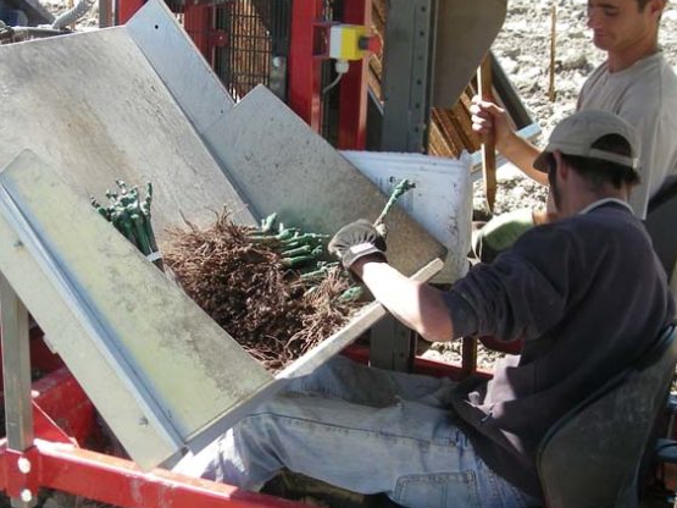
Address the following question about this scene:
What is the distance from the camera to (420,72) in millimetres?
3673

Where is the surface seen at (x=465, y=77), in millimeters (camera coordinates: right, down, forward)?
(357, -499, 3778)

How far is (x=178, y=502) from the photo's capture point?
107 inches

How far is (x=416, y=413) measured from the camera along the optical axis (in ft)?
9.55

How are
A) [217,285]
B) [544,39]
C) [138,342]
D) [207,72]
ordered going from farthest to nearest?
[544,39] > [207,72] > [217,285] > [138,342]

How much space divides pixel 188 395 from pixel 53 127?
0.92 m

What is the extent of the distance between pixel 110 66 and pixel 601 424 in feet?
5.23

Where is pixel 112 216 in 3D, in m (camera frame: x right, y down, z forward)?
(-0.50, -0.08, 2.87)

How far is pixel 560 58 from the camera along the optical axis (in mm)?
9634

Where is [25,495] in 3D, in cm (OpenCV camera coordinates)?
(-67, 52, 278)

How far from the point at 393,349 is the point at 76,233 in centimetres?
133

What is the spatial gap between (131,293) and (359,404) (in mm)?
752

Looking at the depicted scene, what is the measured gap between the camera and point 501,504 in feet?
9.14

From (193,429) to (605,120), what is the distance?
3.35 ft

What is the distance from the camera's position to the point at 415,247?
3301 mm

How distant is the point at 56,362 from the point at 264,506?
86 cm

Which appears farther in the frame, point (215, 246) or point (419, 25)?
point (419, 25)

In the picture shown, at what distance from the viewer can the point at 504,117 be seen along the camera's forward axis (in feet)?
12.3

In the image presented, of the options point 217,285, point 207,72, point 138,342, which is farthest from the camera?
point 207,72

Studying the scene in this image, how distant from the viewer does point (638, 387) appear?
252 centimetres

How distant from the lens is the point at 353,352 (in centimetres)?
363

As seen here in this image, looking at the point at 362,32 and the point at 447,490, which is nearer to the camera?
the point at 447,490
